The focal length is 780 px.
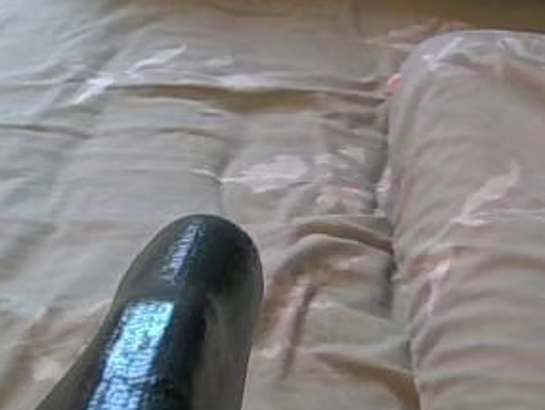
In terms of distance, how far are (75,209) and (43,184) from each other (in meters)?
0.048

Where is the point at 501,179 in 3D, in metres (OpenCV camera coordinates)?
(0.169, -0.019, 0.550)

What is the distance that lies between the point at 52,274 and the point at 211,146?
215 mm

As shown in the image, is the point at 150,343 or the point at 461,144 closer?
the point at 150,343

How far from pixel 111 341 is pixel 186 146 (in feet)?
2.279

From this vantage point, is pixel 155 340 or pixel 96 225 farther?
pixel 96 225

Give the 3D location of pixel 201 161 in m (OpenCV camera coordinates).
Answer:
(-0.065, -0.040, 0.744)

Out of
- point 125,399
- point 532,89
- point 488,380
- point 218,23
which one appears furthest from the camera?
point 218,23

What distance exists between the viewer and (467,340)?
0.439m

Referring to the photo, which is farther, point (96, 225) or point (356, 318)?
point (96, 225)

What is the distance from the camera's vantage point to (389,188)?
0.690 metres

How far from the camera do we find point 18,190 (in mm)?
700

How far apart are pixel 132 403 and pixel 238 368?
2.9cm

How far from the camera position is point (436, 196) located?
567 millimetres

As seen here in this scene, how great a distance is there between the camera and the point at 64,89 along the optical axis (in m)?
0.826

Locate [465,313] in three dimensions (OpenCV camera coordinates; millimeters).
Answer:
(118, 66, 456)

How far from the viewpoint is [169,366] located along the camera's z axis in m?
0.068

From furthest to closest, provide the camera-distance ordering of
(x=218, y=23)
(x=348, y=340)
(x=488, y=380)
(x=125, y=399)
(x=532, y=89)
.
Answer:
(x=218, y=23), (x=532, y=89), (x=348, y=340), (x=488, y=380), (x=125, y=399)

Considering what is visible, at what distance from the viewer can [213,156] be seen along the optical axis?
0.750 m

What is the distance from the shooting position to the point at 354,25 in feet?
3.087

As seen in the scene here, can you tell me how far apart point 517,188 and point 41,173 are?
425mm

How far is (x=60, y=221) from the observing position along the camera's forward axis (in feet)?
2.195

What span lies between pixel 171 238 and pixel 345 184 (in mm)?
624
